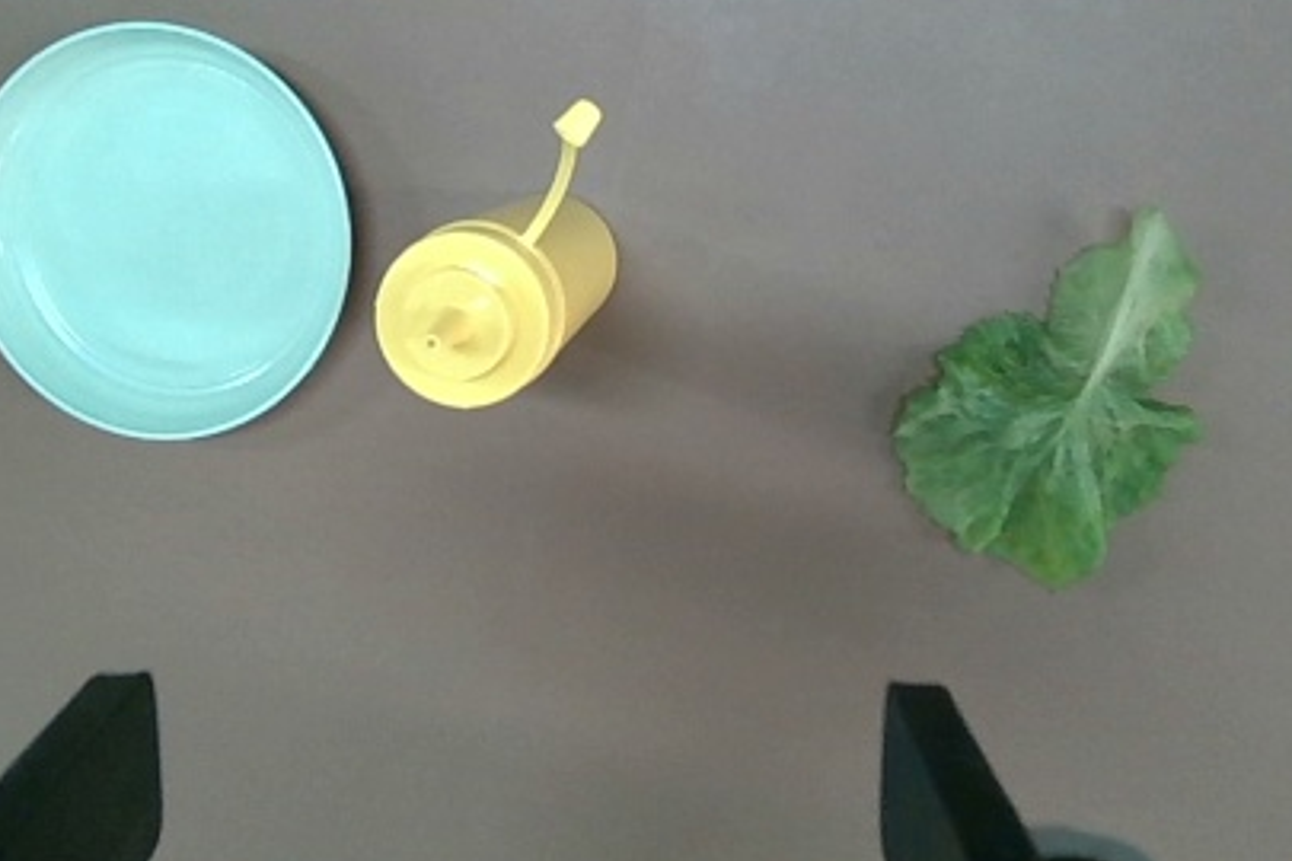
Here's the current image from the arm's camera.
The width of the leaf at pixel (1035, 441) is 0.102 m.
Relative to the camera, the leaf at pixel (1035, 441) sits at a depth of 0.543 m.
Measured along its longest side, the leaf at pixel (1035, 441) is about 0.162 m.
